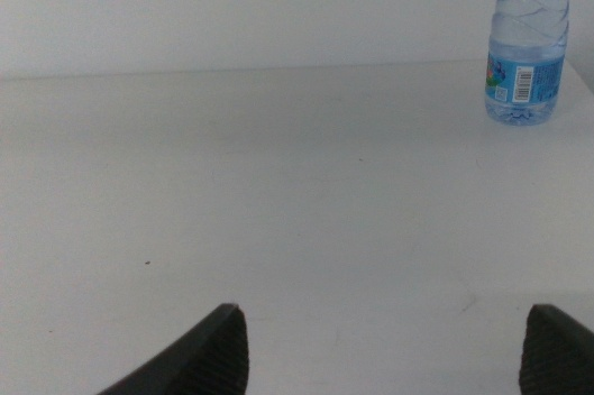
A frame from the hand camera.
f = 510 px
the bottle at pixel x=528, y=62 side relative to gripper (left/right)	Right
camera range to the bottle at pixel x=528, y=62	43.7 cm
